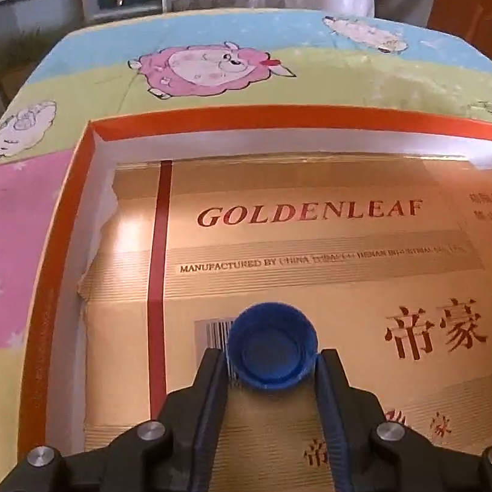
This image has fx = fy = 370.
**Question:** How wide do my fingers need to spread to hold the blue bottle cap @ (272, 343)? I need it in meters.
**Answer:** 0.03

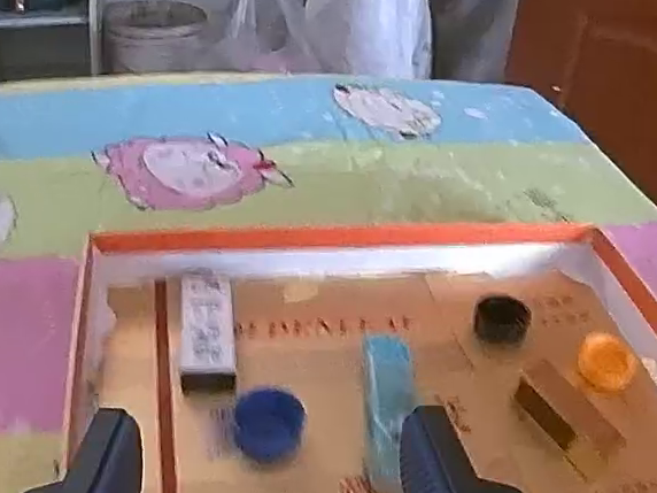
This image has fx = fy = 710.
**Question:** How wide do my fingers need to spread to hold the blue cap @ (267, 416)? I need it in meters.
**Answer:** 0.03

